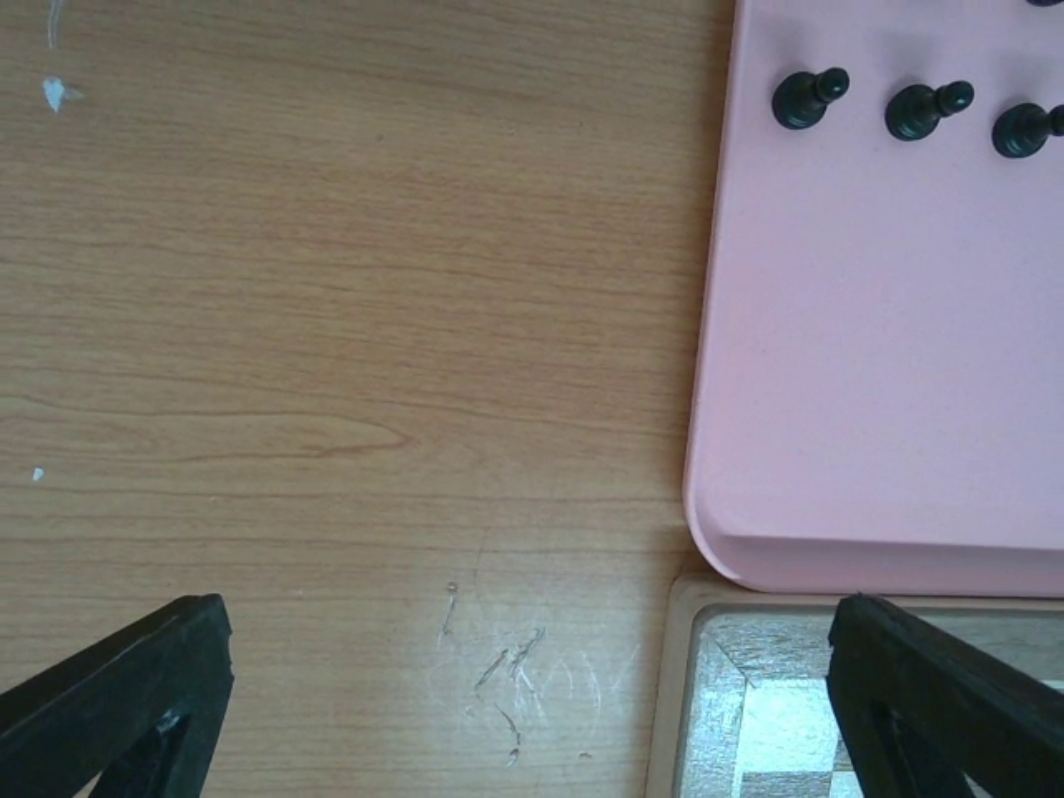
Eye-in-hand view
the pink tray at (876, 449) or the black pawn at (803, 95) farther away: The pink tray.
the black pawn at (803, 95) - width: 2.0 cm.
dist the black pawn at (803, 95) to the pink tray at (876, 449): 11.4 cm.
